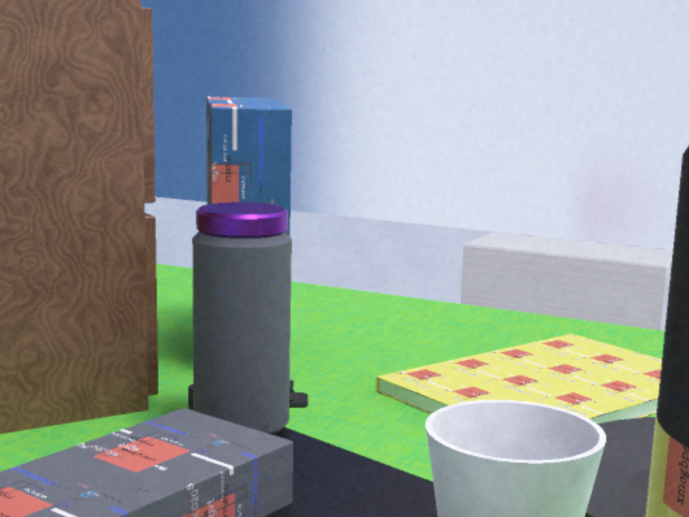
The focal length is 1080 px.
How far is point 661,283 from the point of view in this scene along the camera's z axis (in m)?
2.062

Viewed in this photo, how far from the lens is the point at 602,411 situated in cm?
75.7

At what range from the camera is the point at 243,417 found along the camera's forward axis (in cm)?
70.5

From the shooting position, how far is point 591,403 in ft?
2.538

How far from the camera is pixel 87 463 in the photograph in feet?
1.874

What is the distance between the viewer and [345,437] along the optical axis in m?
0.729

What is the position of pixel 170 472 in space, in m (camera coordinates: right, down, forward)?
(-0.091, 0.112, 0.562)

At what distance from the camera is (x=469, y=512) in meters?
0.506

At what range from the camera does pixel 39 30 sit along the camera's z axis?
68.6 centimetres
